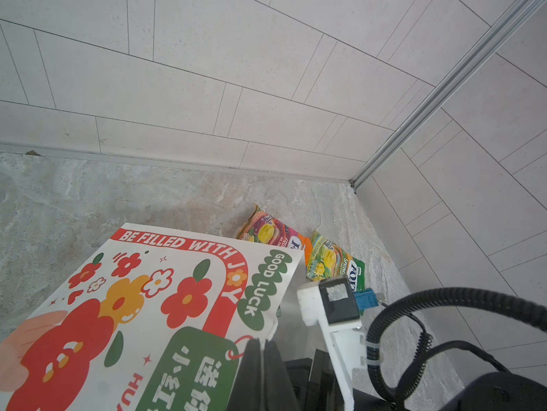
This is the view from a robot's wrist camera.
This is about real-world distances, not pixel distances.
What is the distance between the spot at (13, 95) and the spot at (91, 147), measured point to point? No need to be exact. The Euclidean distance from the spot at (13, 95) to the spot at (91, 147) measures 13cm.
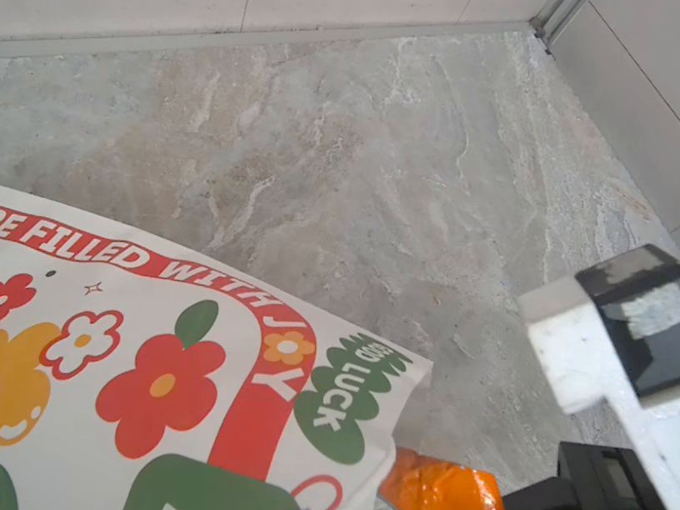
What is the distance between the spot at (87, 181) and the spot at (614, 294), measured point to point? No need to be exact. The Euclidean distance from the spot at (87, 181) to the spot at (614, 294) measures 39cm.
